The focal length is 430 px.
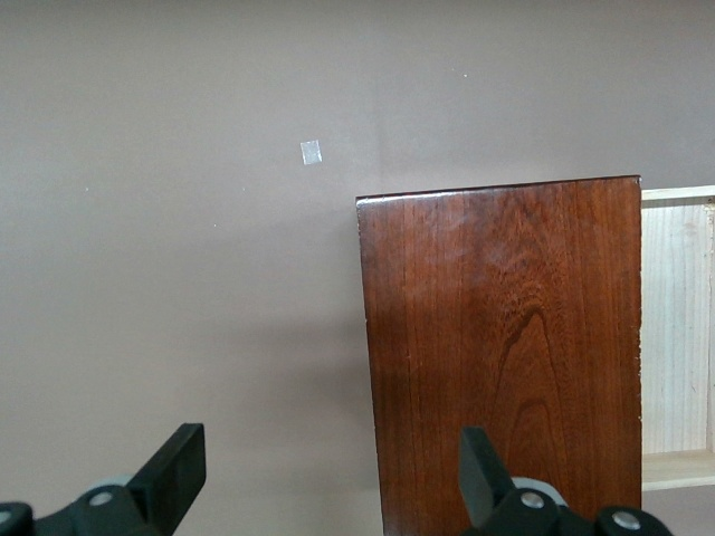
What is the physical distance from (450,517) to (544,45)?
0.578 m

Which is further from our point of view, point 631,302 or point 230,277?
point 230,277

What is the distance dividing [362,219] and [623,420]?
1.028 feet

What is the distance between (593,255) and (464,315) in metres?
0.129

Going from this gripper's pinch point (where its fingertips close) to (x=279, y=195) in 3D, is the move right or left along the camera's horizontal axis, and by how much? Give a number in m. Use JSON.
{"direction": "left", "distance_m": 0.100}

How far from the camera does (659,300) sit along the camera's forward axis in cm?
49.0

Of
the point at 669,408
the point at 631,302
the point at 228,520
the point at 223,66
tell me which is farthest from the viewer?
the point at 228,520

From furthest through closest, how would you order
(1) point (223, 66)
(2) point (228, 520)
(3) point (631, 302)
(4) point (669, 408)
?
(2) point (228, 520)
(1) point (223, 66)
(4) point (669, 408)
(3) point (631, 302)

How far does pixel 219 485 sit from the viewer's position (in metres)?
0.639

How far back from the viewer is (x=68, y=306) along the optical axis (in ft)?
1.986

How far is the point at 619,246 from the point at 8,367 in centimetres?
79.0

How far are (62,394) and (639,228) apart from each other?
0.755 metres

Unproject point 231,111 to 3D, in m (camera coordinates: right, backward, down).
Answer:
(-0.172, -0.573, -0.215)

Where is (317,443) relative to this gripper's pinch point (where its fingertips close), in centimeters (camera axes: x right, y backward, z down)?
(-5.3, -46.7, 18.8)

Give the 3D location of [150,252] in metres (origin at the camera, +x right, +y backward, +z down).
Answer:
(-0.291, -0.596, -0.028)

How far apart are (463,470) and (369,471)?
1.794 ft

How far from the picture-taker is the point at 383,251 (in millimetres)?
388

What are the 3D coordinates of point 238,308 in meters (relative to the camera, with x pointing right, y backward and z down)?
(-0.171, -0.606, 0.050)

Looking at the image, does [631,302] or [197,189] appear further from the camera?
[197,189]

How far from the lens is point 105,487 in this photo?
11.5 centimetres

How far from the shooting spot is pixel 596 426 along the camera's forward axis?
410mm

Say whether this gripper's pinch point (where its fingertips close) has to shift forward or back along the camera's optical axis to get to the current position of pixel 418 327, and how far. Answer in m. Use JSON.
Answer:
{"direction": "forward", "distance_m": 0.232}

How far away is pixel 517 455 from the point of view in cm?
41.3

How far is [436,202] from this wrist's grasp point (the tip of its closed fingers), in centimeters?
26.3

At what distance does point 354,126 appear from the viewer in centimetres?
57.6

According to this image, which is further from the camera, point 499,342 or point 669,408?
point 669,408

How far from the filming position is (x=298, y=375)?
0.618m
